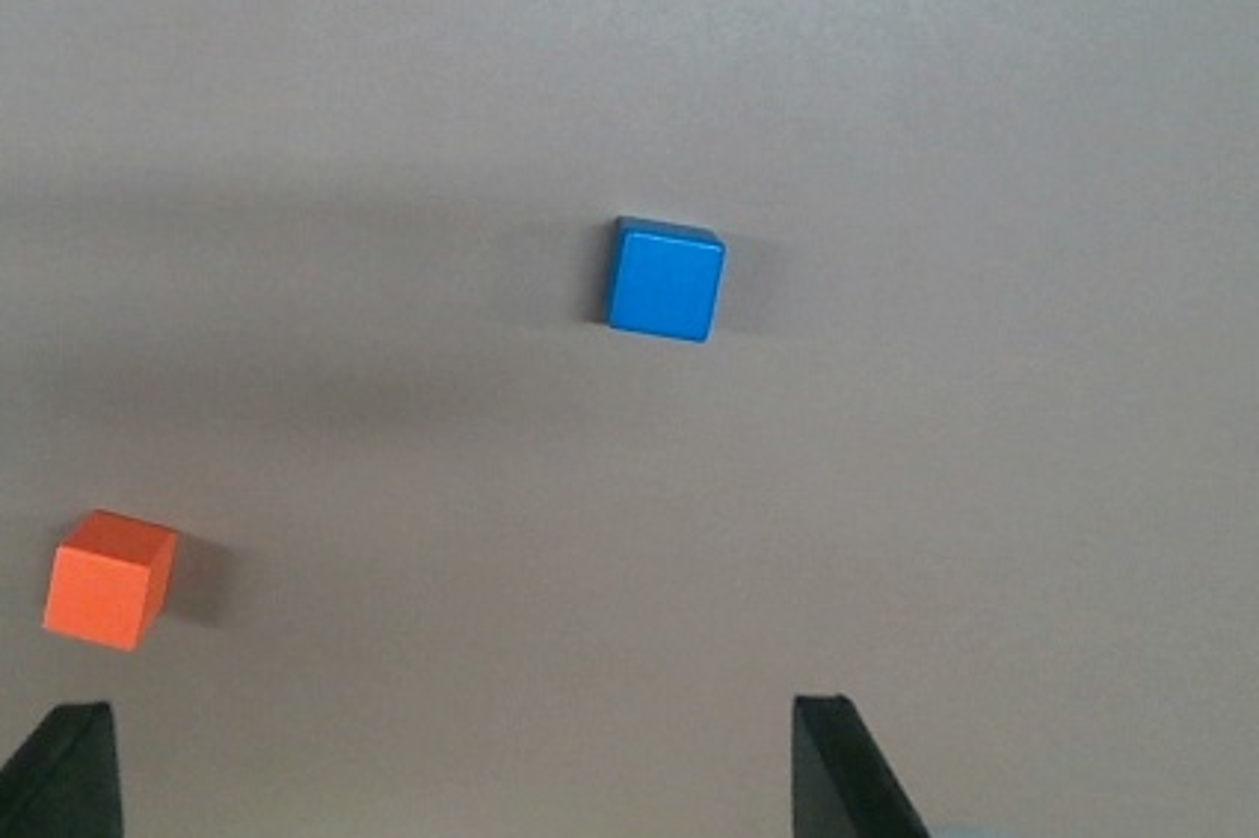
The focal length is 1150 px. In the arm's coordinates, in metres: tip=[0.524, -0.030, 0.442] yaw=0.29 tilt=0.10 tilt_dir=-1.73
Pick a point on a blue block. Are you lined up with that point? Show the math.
Blue block: pixel (665, 282)
Going straight down, the gripper lands at: (538, 241)
Error right in the image ≈ 0.063 m
Error up in the image ≈ -0.014 m
Image right, in the arm's axes = (cos(yaw), sin(yaw)) = (cos(0.29), sin(0.29)) = (0.958, 0.286)
Image up, in the arm's axes = (-sin(yaw), cos(yaw)) = (-0.286, 0.958)
Move = error right · image right + error up · image up = 0.063 · (0.958, 0.286) + (-0.014) · (-0.286, 0.958) = (0.064, 0.005) m
Target = tip + move = (0.524, -0.030) + (0.064, 0.005) = (0.588, -0.025) m
Length of the move = √(0.064² + 0.005²) = 0.064 m
Lined up (within 0.02 m)? 0.064 ≥ 0.02, so no
